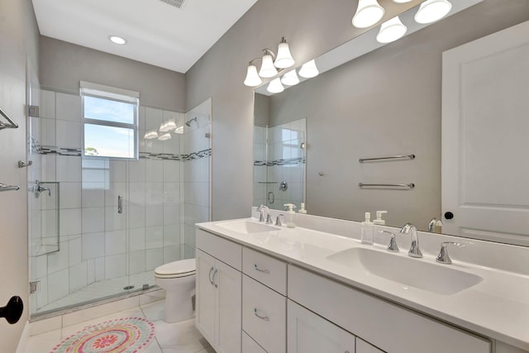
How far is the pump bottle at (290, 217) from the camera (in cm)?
172.3
